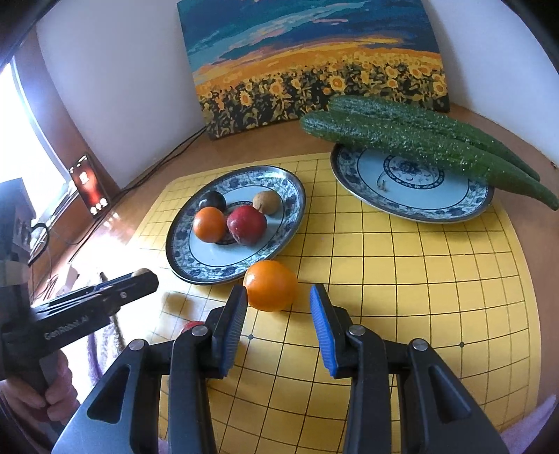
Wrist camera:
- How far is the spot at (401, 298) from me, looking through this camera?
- 0.119 m
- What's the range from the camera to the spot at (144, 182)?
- 0.409 m
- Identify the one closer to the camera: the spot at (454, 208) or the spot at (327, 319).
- the spot at (327, 319)
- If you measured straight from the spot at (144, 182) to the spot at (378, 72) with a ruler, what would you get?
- 0.523 m
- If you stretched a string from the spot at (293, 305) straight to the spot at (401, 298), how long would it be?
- 0.073 m
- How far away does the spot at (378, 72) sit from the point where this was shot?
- 0.262 m
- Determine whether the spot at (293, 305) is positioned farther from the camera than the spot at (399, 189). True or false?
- false
